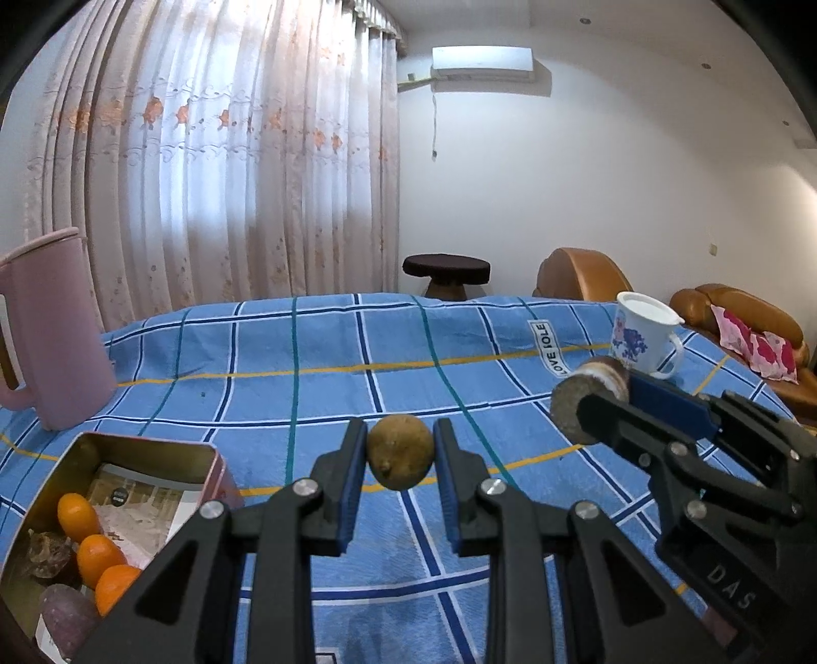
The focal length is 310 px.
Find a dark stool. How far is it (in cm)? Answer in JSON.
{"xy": [446, 271], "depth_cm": 195.5}
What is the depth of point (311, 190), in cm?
140.6
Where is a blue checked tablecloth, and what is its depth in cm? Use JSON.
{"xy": [317, 388], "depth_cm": 30.4}
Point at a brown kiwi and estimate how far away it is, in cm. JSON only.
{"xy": [401, 451], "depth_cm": 10.4}
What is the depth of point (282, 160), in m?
1.155
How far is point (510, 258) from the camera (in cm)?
231.7
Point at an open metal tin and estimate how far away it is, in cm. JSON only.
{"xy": [148, 450], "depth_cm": 15.8}
